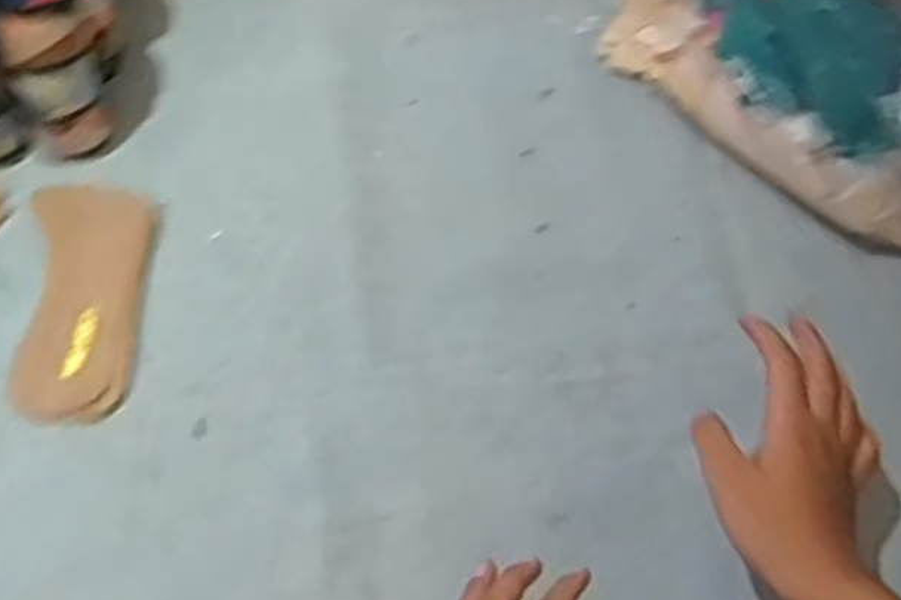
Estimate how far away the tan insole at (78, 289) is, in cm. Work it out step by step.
Opposite edges: (99, 184), (69, 422)
Actual size ≈ 15.0 cm
Size in the image = √((99 − 69)² + (422 − 184)²) = 240 px
Focal length ≈ 1150 px
Distance = focal length × actual size ÷ size in the image = 1150 × 15.0 ÷ 240 = 71.9 cm
